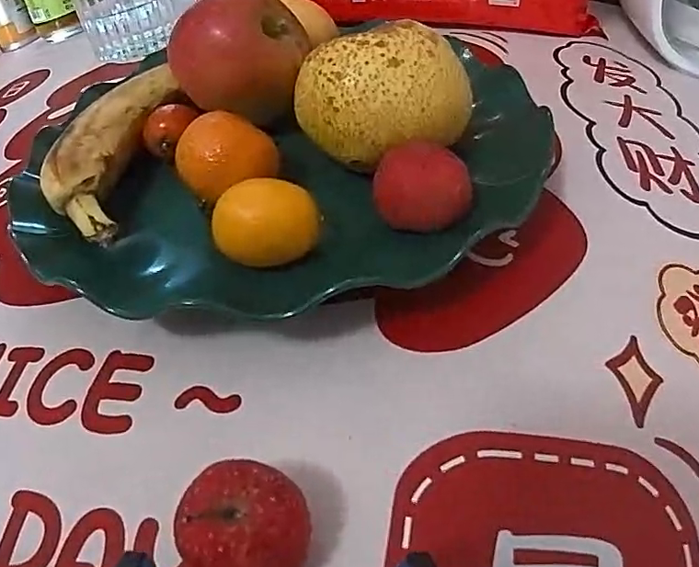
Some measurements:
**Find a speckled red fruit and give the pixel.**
(245, 527)

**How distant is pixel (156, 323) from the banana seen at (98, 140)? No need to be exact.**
About 0.09 meters.

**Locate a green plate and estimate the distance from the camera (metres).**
(200, 280), 0.18 meters

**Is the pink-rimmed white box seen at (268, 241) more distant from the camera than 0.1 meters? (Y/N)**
The camera can't see the pink-rimmed white box from here.

